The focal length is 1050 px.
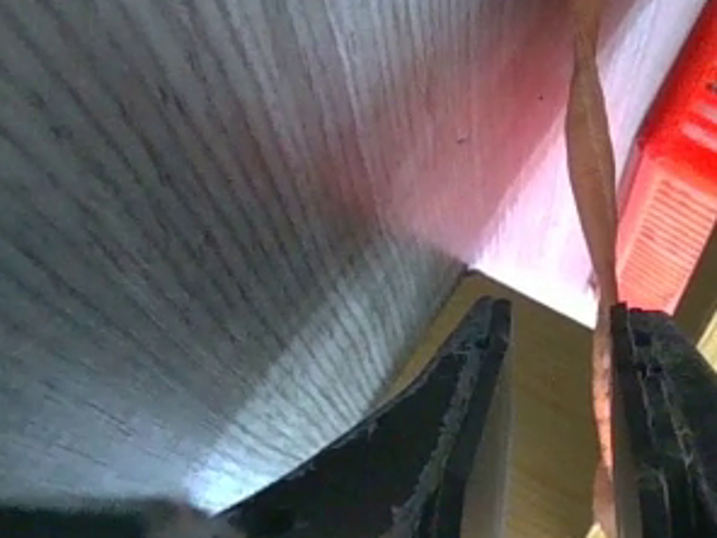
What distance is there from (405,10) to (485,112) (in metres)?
0.06

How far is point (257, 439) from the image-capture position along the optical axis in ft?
0.48

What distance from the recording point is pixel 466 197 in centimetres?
19.5

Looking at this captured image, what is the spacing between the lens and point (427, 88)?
0.443 ft

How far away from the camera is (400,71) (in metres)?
0.12

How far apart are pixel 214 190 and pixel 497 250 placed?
0.18 metres

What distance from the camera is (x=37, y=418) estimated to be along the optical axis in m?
0.09

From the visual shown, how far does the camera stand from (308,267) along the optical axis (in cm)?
12.8

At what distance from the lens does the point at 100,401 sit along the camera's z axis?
95 millimetres

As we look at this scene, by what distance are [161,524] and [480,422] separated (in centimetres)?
7.0

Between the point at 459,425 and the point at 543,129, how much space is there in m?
0.15

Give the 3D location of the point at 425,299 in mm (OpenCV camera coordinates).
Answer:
(14, 6, 210)

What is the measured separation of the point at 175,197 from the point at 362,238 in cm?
5.7

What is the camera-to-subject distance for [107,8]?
0.215 ft

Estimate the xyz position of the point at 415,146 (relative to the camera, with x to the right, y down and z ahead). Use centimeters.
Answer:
(0.8, -1.7, 14.5)

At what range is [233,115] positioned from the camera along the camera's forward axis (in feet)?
0.29

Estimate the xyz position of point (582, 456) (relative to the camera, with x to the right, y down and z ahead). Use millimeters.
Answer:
(43, 36, 197)
